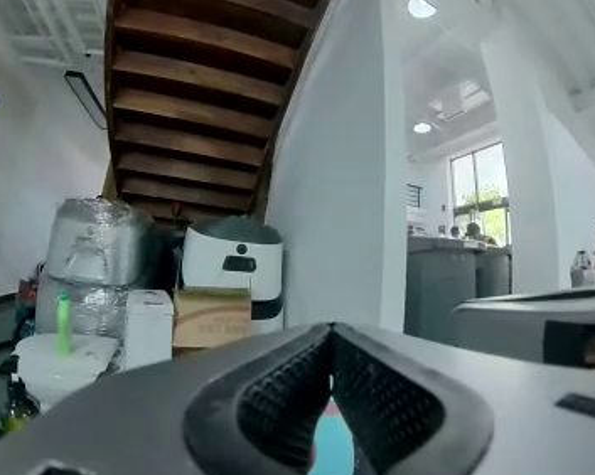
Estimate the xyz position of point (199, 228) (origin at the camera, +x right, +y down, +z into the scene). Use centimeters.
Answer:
(-50.0, -4.0, 128.7)

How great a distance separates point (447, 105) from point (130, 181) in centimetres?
699.9

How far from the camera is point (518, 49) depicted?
871 millimetres

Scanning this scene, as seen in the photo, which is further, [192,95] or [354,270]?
[192,95]

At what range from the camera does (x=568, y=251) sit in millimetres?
836

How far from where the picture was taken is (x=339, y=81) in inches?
45.63

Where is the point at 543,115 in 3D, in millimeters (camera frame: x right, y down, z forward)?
(1268, -603, 856)

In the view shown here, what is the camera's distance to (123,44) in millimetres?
1219

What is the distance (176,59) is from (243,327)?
1641mm

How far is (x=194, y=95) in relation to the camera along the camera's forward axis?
5.154ft

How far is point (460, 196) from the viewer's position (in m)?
6.407

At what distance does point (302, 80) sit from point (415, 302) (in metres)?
1.789

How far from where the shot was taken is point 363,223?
2.807 feet

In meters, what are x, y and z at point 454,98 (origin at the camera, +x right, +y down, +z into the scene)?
(3.922, -3.471, 5.057)

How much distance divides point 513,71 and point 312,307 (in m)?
1.698

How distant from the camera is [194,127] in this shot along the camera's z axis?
5.889 ft

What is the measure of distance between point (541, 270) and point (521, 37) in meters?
1.485

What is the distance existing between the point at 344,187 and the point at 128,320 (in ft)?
3.171

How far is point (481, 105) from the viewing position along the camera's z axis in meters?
5.072

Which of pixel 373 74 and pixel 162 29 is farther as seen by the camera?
pixel 162 29

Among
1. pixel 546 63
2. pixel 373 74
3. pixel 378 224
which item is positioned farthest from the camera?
pixel 546 63

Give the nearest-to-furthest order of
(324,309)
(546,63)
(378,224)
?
(378,224), (324,309), (546,63)
